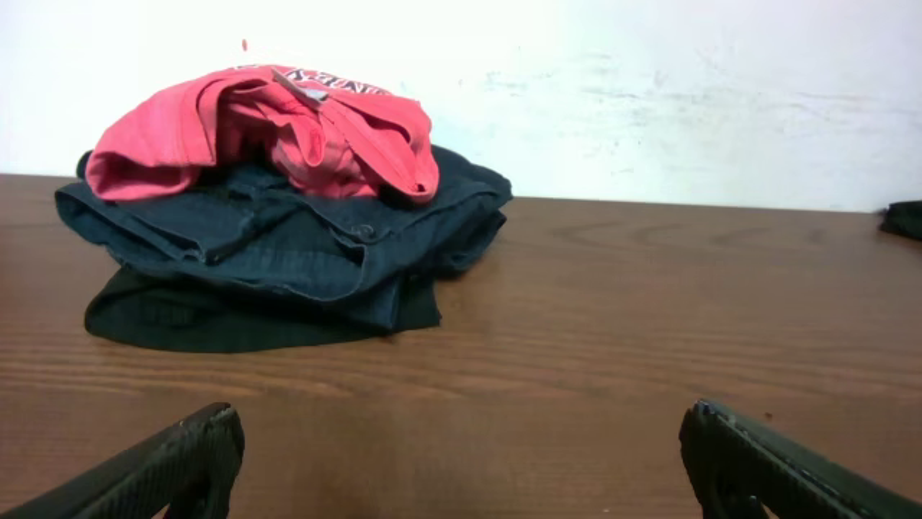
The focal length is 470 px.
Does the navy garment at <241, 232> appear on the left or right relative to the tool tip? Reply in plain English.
To grasp the navy garment at <241, 232>, the jaws have to slide left.
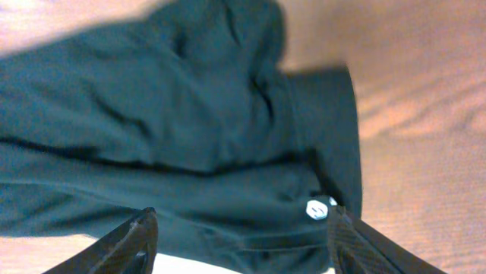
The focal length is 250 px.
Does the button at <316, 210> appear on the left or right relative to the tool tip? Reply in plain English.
To grasp the button at <316, 210>, the jaws have to slide right.
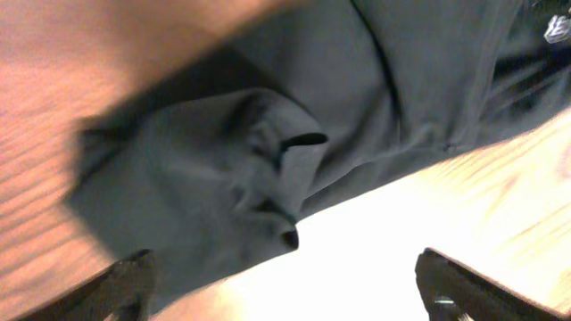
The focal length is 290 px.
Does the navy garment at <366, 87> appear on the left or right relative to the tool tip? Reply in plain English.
To grasp the navy garment at <366, 87>, the jaws have to slide right.
